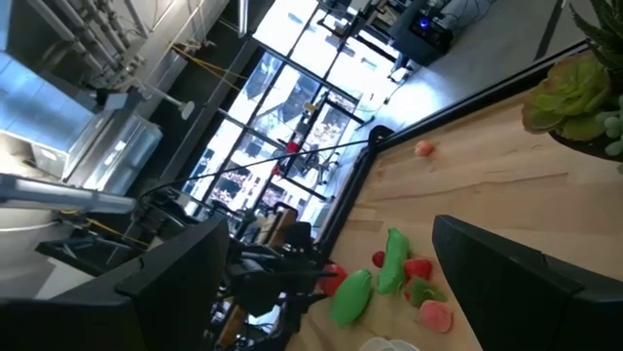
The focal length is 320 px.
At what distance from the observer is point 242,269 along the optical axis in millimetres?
443

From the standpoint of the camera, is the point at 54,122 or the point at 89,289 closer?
the point at 89,289

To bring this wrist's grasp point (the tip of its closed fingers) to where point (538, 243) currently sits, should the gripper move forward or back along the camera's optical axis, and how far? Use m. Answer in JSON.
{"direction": "forward", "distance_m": 0.163}

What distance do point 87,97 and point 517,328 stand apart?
368.7 centimetres

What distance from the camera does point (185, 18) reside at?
388.5 cm

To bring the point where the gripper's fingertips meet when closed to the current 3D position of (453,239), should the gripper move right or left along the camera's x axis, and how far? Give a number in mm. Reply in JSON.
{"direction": "right", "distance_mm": 33}

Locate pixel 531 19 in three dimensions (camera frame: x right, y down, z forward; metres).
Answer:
(1.475, -1.022, 2.102)

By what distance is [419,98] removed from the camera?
3.290 m

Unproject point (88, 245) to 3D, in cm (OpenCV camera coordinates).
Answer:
(-152.6, 49.4, 216.4)

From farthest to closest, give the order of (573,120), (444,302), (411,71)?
(411,71)
(444,302)
(573,120)

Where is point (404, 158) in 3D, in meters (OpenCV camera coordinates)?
(0.188, -0.030, 0.637)

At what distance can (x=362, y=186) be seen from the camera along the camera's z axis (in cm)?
78.7

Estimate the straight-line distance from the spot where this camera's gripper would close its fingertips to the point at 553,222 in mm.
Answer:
254

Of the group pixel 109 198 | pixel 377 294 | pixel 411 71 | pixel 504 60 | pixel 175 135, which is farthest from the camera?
pixel 175 135

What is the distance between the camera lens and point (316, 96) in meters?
4.353

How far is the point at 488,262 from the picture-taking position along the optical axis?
0.081 m

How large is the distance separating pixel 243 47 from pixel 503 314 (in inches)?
184.01

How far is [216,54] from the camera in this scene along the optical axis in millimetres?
4300

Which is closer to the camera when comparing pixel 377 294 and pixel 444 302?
pixel 444 302

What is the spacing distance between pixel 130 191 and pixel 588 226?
4.862m

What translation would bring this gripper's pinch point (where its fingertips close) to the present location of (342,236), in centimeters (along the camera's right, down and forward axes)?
(6.3, 12.7, 62.9)

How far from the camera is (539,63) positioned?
366mm

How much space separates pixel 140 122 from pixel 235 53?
1.521m

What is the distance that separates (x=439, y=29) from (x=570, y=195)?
144.23 inches

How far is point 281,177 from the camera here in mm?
4140

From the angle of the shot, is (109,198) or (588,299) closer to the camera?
(588,299)

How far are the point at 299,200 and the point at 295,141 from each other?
31.88 inches
